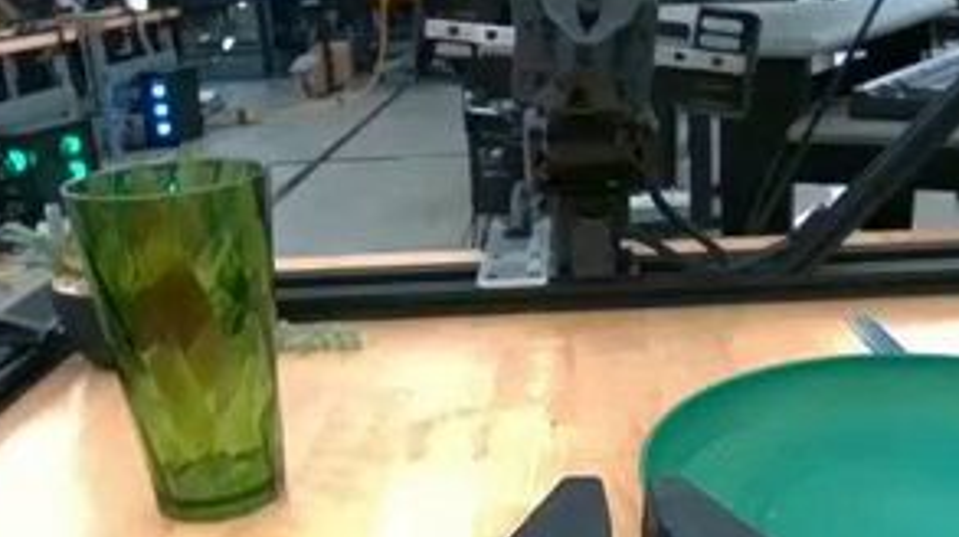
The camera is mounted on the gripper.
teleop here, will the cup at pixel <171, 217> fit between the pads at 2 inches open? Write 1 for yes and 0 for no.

0

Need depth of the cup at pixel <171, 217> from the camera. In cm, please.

44.6

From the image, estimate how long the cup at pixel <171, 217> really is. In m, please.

0.172

